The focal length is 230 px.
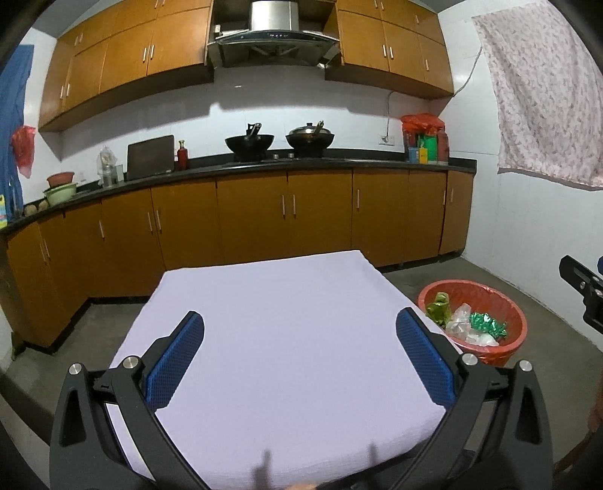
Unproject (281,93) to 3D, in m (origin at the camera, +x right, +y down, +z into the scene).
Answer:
(-0.147, -1.164, 1.501)

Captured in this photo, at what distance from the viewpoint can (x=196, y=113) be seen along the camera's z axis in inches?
55.65

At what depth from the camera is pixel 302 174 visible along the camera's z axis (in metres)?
1.204

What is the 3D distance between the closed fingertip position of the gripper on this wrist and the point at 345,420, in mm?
198

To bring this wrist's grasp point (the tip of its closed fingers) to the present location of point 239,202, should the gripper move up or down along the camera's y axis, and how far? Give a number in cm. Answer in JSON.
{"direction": "up", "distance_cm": 25.7}

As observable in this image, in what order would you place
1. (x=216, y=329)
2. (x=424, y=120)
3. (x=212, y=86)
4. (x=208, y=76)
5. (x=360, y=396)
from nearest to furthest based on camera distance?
(x=360, y=396) → (x=216, y=329) → (x=208, y=76) → (x=212, y=86) → (x=424, y=120)

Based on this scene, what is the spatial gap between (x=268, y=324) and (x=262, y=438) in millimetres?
218

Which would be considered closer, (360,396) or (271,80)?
(360,396)

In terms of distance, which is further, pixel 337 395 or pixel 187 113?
pixel 187 113

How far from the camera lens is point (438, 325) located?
36.4cm

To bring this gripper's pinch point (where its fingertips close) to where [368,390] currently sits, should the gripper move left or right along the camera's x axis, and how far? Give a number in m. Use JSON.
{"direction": "right", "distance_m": 0.089}

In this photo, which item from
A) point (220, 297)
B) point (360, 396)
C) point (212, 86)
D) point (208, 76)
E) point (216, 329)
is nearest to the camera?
point (360, 396)

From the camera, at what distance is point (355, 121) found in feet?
5.530

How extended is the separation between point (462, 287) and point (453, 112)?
1874 millimetres

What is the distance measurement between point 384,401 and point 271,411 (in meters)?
0.142

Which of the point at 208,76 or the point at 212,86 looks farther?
the point at 212,86

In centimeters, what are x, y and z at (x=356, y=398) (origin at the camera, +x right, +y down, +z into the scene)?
(7.1, 19.5, 24.2)

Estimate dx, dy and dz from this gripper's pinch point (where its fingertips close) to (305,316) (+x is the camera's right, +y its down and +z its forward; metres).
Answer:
(0.010, 0.098, 0.286)

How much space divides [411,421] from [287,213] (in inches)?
45.18

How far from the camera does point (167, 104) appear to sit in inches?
52.25

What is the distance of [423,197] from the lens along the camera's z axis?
1404mm

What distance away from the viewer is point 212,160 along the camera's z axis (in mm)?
1558

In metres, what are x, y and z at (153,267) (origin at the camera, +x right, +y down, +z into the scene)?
(-0.878, 0.133, 1.179)

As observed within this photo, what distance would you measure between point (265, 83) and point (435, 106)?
1.587 meters

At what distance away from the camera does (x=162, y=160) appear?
1.418 m

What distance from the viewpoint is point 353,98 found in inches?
63.64

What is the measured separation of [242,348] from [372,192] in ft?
3.975
